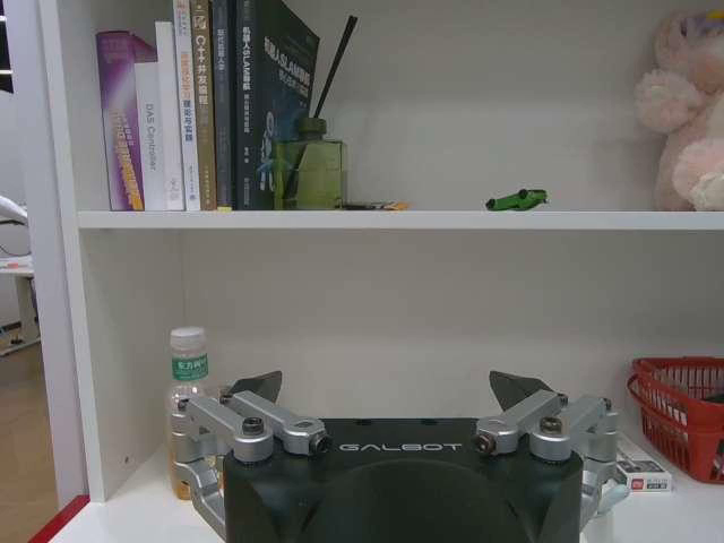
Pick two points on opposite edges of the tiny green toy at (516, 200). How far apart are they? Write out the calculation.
Physical size ≈ 7.4 cm
Endpoints: (490, 200), (546, 200)
Size in the image = 546 − 490 = 56 px
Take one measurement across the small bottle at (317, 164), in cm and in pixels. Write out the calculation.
Physical size ≈ 9.4 cm
Endpoints: (274, 164), (346, 164)
Size in the image = 346 − 274 = 72 px
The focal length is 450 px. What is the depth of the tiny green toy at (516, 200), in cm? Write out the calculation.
Depth = focal length × physical size ÷ size in the image = 450 × 7.4 ÷ 56 = 59.5 cm
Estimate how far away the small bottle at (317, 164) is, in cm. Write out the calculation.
Depth = focal length × physical size ÷ size in the image = 450 × 9.4 ÷ 72 = 58.8 cm
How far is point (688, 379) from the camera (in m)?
0.704
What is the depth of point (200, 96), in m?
0.508
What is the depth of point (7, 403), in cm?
256.4
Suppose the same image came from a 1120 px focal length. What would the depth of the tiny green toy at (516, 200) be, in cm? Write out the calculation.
Depth = focal length × physical size ÷ size in the image = 1120 × 7.4 ÷ 56 = 148.0 cm
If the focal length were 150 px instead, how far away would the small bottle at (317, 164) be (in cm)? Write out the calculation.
Depth = focal length × physical size ÷ size in the image = 150 × 9.4 ÷ 72 = 19.6 cm
